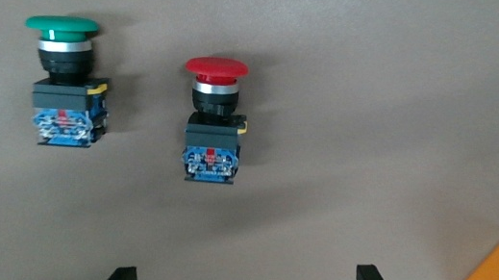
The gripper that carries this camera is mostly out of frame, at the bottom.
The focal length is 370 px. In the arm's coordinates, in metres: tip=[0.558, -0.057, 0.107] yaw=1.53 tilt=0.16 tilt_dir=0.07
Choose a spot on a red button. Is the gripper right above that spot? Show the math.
Red button: pixel (213, 122)
Spot straight below the gripper: (252, 175)
Gap right in the picture ≈ -0.023 m
Gap up in the picture ≈ 0.046 m
Picture right, in the arm's axes = (cos(yaw), sin(yaw)) = (cos(1.53), sin(1.53)) = (0.041, 0.999)
Picture up, in the arm's axes = (-sin(yaw), cos(yaw)) = (-0.999, 0.041)
Move = gap right · picture right + gap up · picture up = -0.023 · (0.041, 0.999) + 0.046 · (-0.999, 0.041) = (-0.047, -0.021) m
Goal = tip + move = (0.558, -0.057) + (-0.047, -0.021) = (0.511, -0.078) m
Distance to move = √((-0.047)² + (-0.021)²) = 0.051 m
Lined up (within 0.02 m)? 0.051 ≥ 0.02, so no
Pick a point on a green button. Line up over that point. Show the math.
Green button: pixel (65, 80)
Spot straight below the gripper: (252, 175)
Gap right in the picture ≈ -0.113 m
Gap up in the picture ≈ 0.075 m
Picture right, in the arm's axes = (cos(yaw), sin(yaw)) = (cos(1.53), sin(1.53)) = (0.041, 0.999)
Picture up, in the arm's axes = (-sin(yaw), cos(yaw)) = (-0.999, 0.041)
Move = gap right · picture right + gap up · picture up = -0.113 · (0.041, 0.999) + 0.075 · (-0.999, 0.041) = (-0.080, -0.110) m
Goal = tip + move = (0.558, -0.057) + (-0.080, -0.110) = (0.478, -0.167) m
Distance to move = √((-0.080)² + (-0.110)²) = 0.136 m
Already lined up (within 0.02 m)? 0.136 ≥ 0.02, so no
